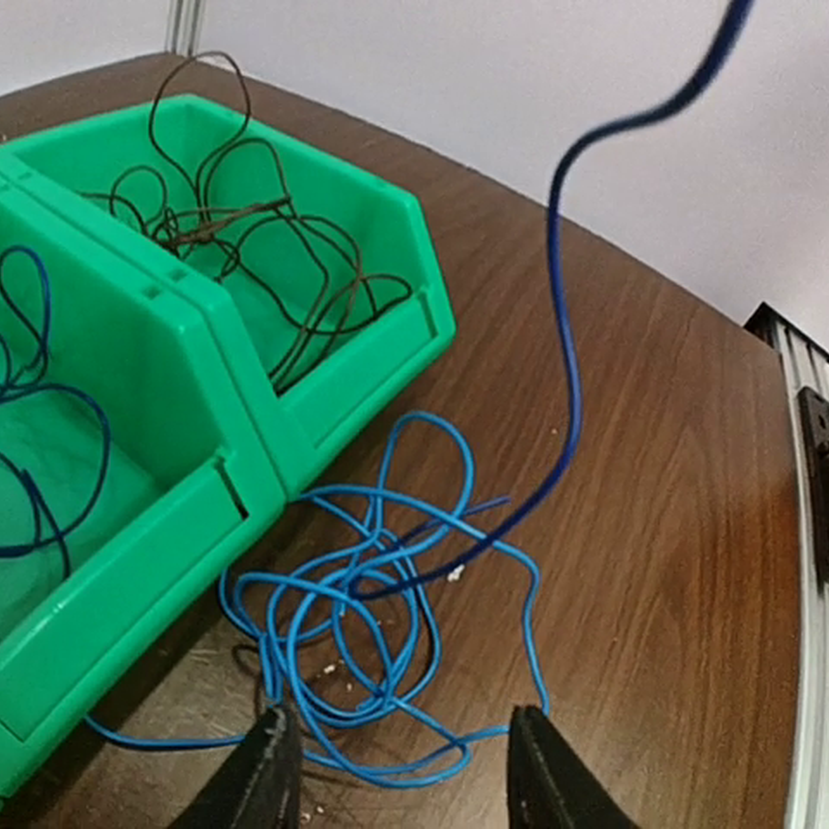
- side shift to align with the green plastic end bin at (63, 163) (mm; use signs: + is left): +143
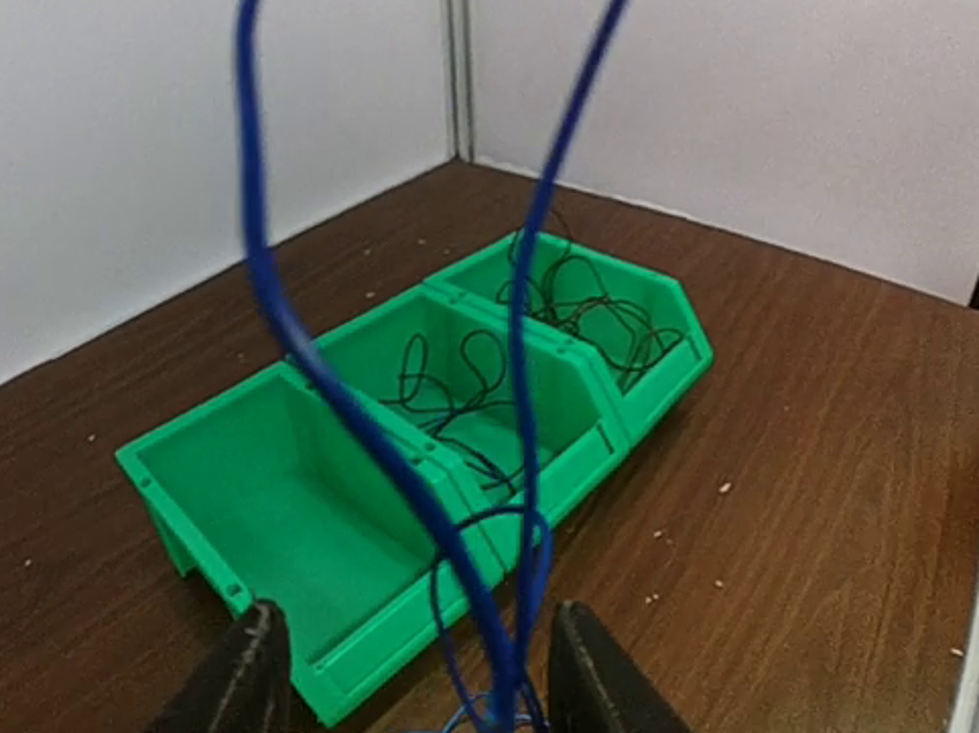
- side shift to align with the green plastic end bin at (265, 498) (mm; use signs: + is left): +96
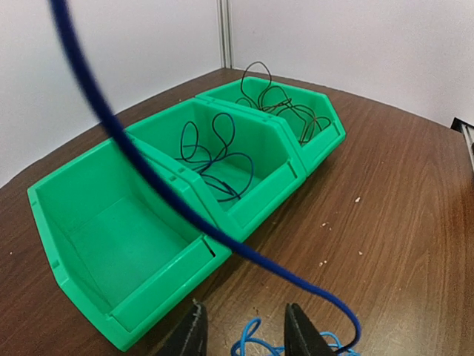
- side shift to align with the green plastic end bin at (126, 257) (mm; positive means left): +119
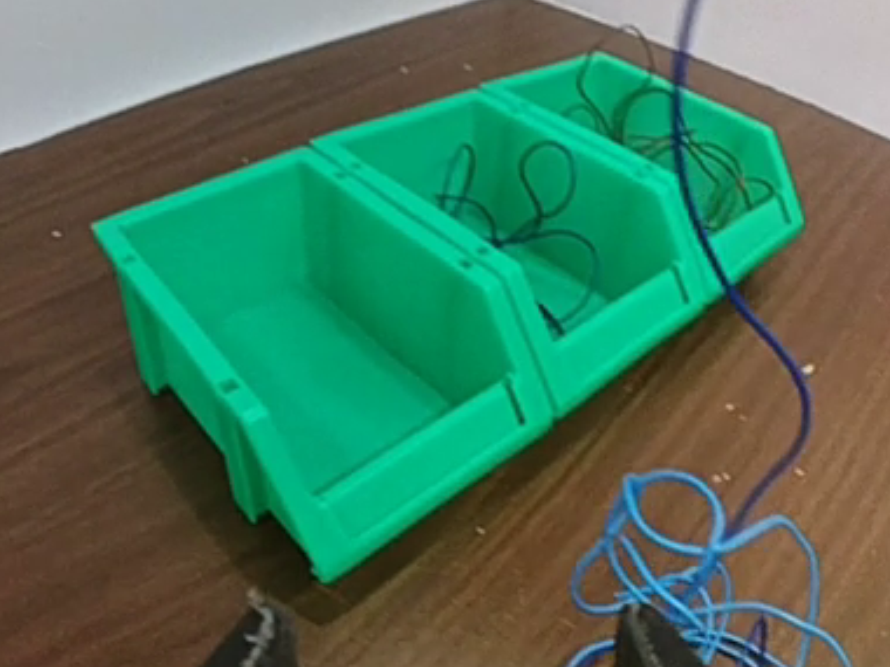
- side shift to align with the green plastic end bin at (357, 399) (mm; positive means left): +44
